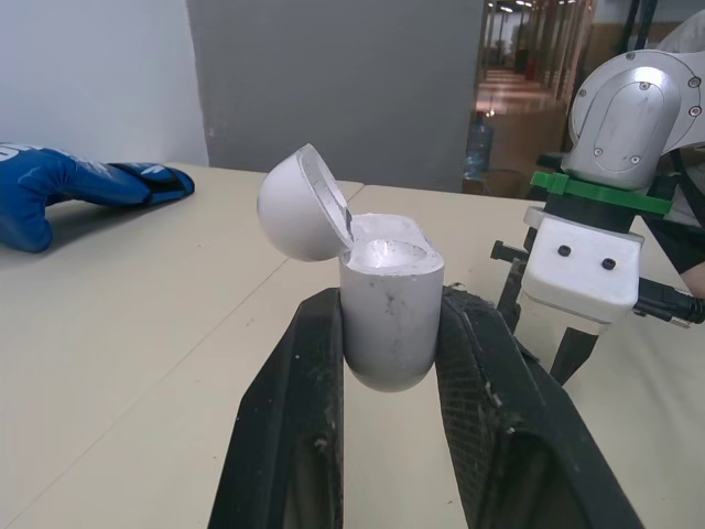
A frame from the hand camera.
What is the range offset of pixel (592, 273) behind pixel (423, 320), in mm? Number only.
129

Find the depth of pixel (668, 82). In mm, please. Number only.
213

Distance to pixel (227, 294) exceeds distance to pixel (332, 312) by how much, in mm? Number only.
323

